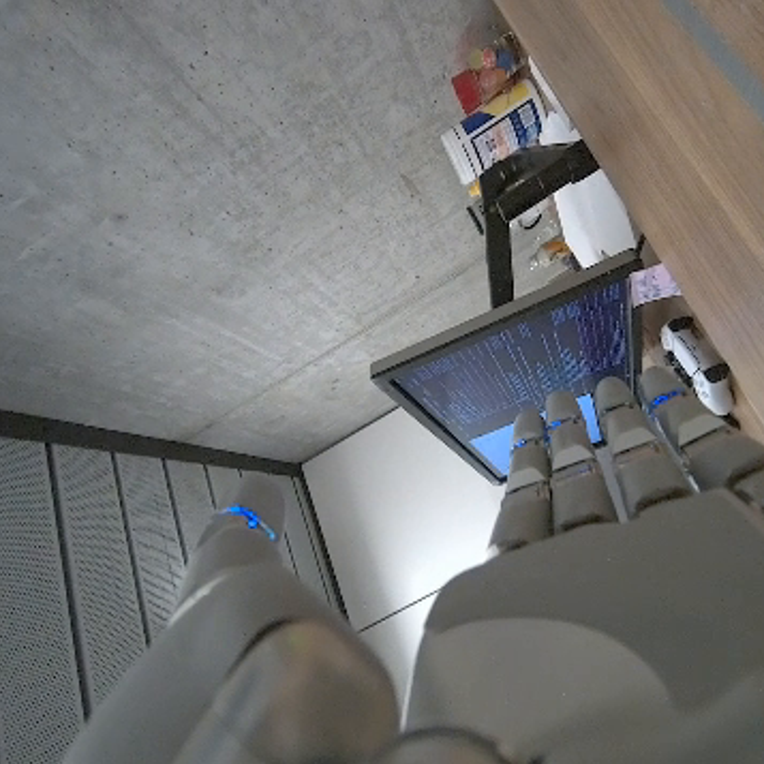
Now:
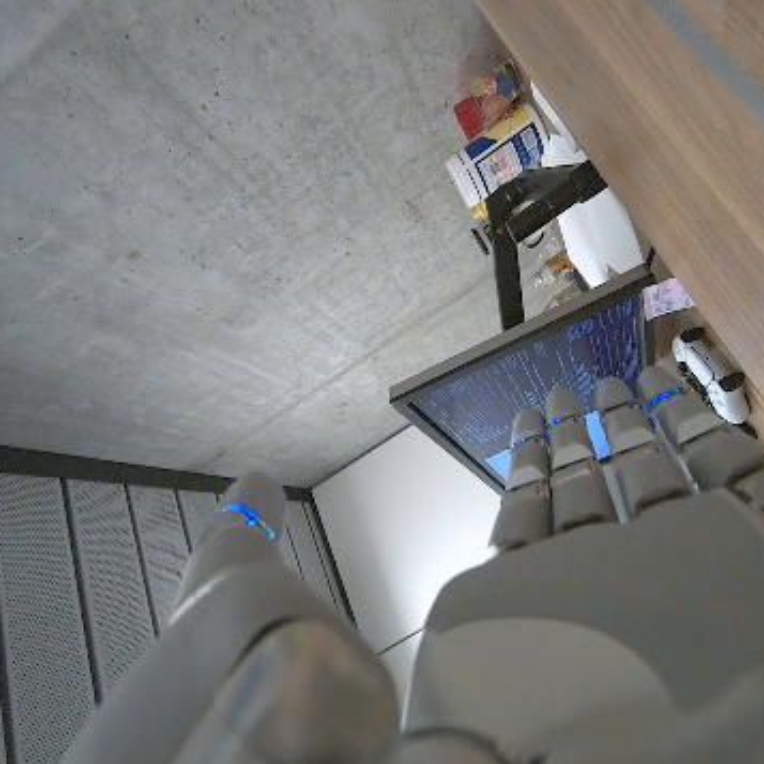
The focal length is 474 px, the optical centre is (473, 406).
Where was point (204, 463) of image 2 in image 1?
[192, 433]
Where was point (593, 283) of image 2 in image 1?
[585, 266]
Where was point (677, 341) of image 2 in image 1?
[665, 330]
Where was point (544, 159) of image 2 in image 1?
[542, 137]
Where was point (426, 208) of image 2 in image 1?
[422, 184]
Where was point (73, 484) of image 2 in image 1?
[58, 449]
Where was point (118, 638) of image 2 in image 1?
[101, 604]
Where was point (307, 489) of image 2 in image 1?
[296, 463]
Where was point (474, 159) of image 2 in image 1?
[470, 134]
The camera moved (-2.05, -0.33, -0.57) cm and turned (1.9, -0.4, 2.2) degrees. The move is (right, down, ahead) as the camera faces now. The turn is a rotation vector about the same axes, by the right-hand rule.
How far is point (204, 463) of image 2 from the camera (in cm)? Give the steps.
Same point in image 1: (192, 433)
Lens distortion: small
With the camera's turn undone = (192, 433) rotated by (-1.9, 0.4, -2.2) degrees = (197, 459)
Parallax in x = 197 - 204 = -7 px, too small to triangulate
Depth ~ 191.6 cm
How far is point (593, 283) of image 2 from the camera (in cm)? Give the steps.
Same point in image 1: (585, 266)
Lens distortion: small, but non-square pixels can throw off triangulation
Depth ~ 127.7 cm
